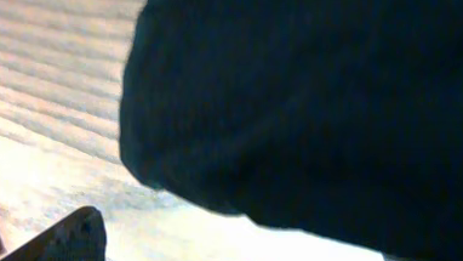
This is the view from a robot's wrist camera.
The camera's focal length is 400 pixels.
What is the current distance between the fingertips and the navy garment at (x=377, y=80) in cm?
Answer:
4.9
